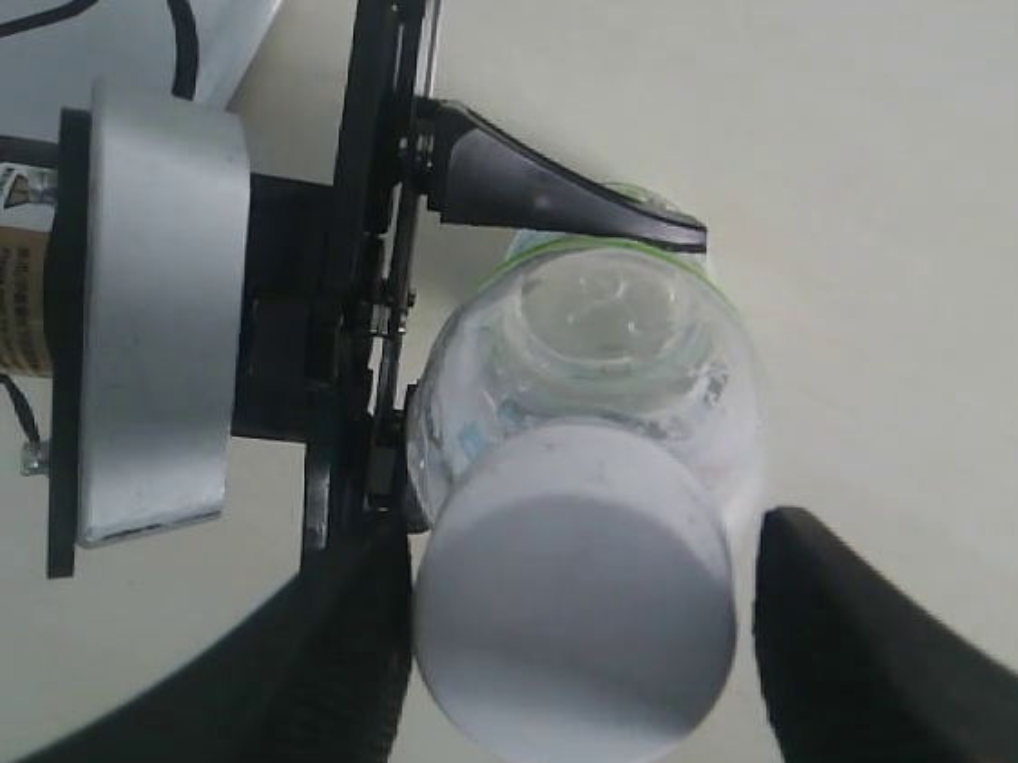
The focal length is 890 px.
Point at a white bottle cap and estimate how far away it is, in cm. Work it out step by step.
Pixel: (576, 608)
Opposite edges: (415, 598), (732, 598)
Apparent span = 732 - 415 = 317 px
Physical span ≈ 3.7 cm
Distance from the camera = focal length · physical span / apparent span = 890 · 3.7 / 317 = 10.4 cm
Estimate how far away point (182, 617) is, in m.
0.36
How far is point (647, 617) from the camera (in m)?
0.10
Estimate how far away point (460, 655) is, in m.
0.11
